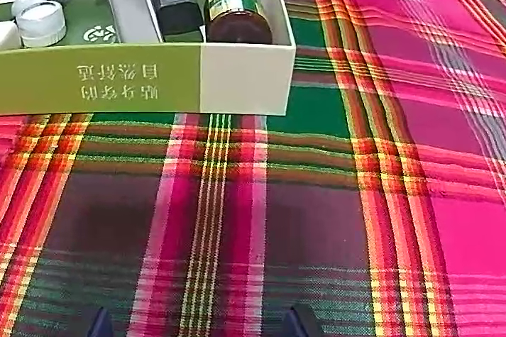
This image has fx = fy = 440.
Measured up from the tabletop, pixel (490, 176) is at 0 in.
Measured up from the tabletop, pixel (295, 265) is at 0 in.
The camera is 5 in above the tabletop.
